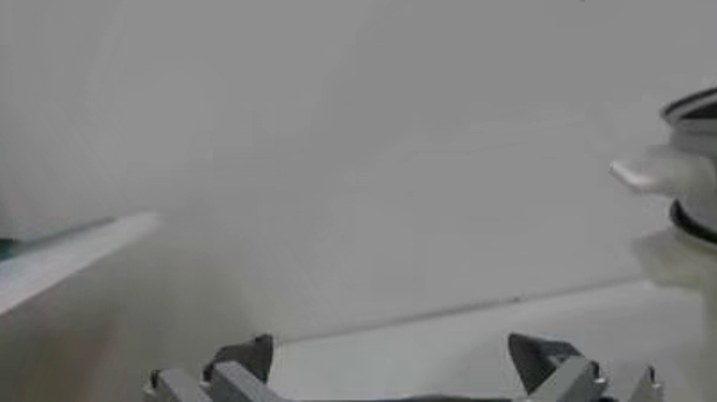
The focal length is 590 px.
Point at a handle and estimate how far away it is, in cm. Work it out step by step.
Pixel: (671, 174)
Edge pixels: (612, 172), (716, 172)
Apparent span = 716 - 612 = 104 px
Physical span ~ 5.9 cm
Distance = focal length * physical span / apparent span = 590 * 5.9 / 104 = 33.5 cm
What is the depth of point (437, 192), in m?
0.700
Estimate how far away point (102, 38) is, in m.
0.722
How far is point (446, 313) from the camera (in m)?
0.724
